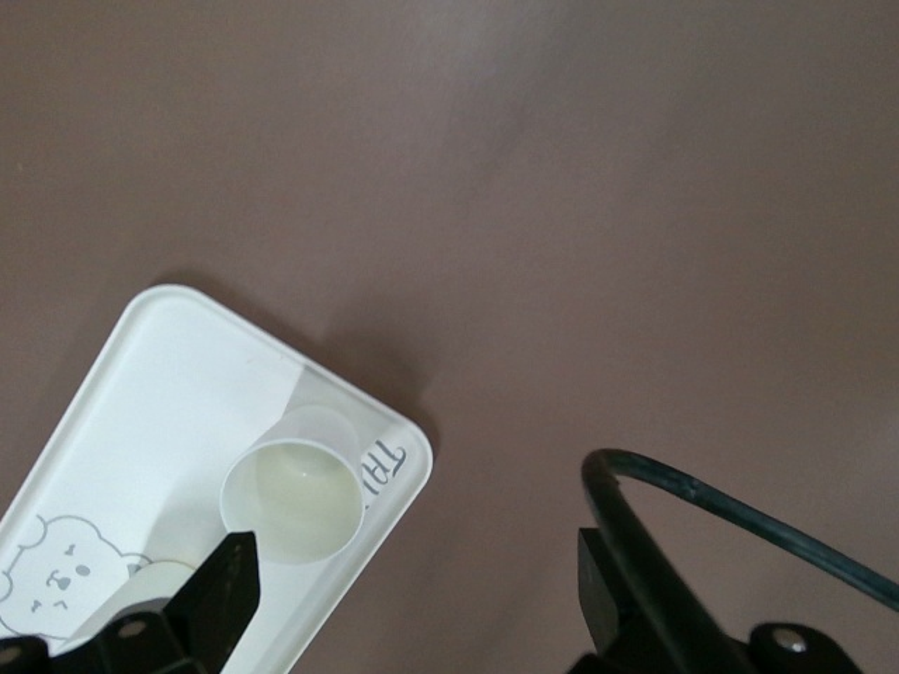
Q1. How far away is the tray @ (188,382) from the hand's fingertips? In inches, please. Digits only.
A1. 9.8

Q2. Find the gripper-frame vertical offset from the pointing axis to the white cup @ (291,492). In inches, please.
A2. down by 2.7

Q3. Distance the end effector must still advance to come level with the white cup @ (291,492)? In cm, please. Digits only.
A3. 20.2

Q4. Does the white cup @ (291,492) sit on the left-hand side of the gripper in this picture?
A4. Yes

